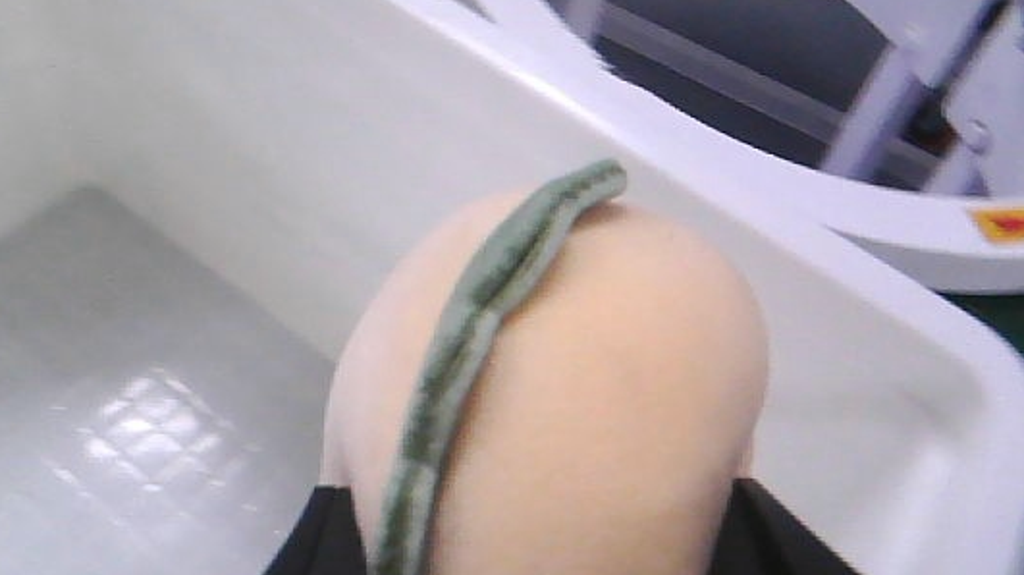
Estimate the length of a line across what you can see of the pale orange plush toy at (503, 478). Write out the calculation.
Actual size ≈ 4.4 cm
Edge pixels: (326, 478), (731, 478)
Apparent size = 731 − 326 = 405 px
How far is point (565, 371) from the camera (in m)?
0.09
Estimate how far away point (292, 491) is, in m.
0.37
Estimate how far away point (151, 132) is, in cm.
37.3
